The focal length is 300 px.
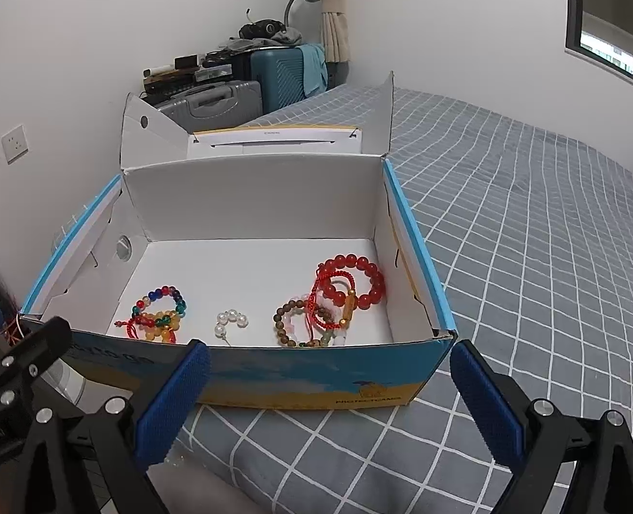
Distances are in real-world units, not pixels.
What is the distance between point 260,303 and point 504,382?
271mm

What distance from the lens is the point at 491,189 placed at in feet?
1.853

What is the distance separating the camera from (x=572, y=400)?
0.632ft

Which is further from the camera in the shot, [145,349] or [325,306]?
[325,306]

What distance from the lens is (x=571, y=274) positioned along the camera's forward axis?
342 mm

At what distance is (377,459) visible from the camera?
0.622ft

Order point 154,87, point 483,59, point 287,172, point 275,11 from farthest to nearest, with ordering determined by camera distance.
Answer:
point 275,11 > point 483,59 > point 154,87 > point 287,172

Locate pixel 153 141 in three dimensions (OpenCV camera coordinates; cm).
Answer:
(-26.1, -18.3, 39.6)

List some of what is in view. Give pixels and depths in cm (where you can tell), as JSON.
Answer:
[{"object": "bed", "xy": [542, 256], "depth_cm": 37.9}, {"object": "brown bead bracelet", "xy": [281, 324]}, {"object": "red bead bracelet", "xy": [354, 279]}, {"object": "grey suitcase", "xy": [214, 99], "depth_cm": 84.7}, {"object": "teal suitcase", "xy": [289, 73], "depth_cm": 101.8}]

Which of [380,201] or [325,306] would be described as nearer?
[325,306]

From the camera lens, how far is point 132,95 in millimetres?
322

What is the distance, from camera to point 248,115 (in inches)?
38.50

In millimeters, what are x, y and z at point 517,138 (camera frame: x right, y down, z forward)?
(710, -429, 820)

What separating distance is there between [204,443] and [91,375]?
0.431 feet

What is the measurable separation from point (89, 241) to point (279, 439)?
11.00 inches

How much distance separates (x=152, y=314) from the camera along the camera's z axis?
296mm

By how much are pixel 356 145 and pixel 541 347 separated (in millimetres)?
462

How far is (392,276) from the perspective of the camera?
0.943ft
